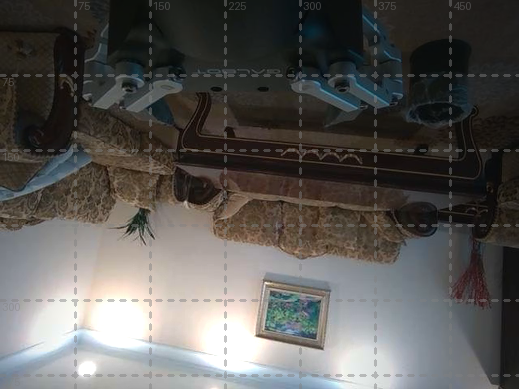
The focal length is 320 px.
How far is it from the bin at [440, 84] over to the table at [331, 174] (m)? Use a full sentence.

From the bin at [440, 84] to the table at [331, 174] it is 0.70 m.

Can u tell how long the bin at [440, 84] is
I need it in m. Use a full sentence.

Tip to tip, the bin at [440, 84] measures about 0.35 m.

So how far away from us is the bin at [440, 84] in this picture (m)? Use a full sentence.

The camera depth at the bin at [440, 84] is 1.21 m.

